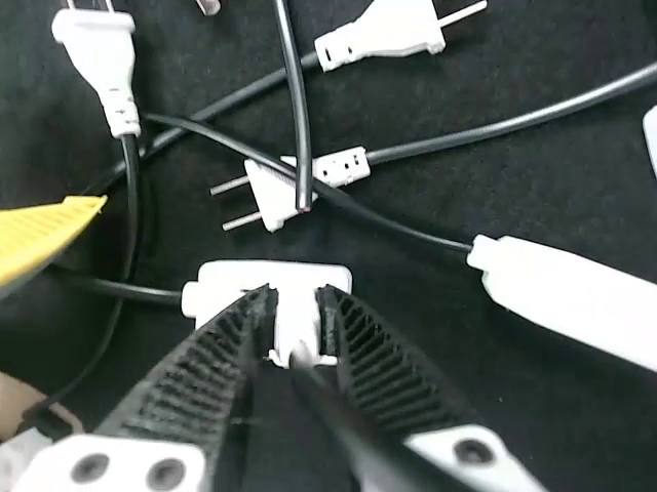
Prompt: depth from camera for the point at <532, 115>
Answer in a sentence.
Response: The camera is separated from the point at <532, 115> by 14.5 centimeters.

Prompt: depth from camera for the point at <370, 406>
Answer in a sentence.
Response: The camera is separated from the point at <370, 406> by 8.8 centimeters.

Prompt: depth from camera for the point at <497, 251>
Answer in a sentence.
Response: The camera is separated from the point at <497, 251> by 13.6 centimeters.

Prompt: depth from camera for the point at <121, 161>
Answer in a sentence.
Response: The camera is separated from the point at <121, 161> by 16.9 centimeters.

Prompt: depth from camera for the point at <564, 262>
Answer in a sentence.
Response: The camera is separated from the point at <564, 262> by 12.7 centimeters.

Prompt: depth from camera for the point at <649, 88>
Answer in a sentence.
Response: The camera is separated from the point at <649, 88> by 14.3 centimeters.

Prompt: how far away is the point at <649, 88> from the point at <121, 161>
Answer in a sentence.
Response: The distance separating the point at <121, 161> and the point at <649, 88> is roughly 17.6 centimeters.

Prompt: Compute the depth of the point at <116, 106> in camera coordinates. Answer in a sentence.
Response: The point at <116, 106> appears at a camera distance of 15.6 centimeters.

